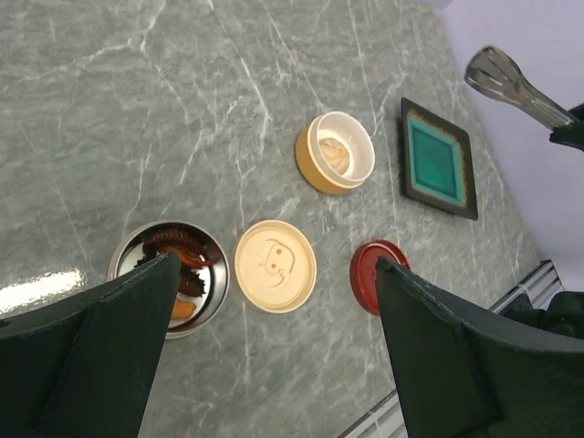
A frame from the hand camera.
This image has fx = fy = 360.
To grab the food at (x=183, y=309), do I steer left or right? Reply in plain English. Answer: The food at (x=183, y=309) lies to the gripper's left.
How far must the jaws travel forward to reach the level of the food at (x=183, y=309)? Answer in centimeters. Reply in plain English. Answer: Along where the gripper points, the separation between its tips and the food at (x=183, y=309) is 7.7 cm.
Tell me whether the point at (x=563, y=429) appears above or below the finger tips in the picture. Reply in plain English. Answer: The point at (x=563, y=429) appears below the finger tips in the picture.
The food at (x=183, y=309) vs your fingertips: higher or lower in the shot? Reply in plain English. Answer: The food at (x=183, y=309) is lower in the shot.
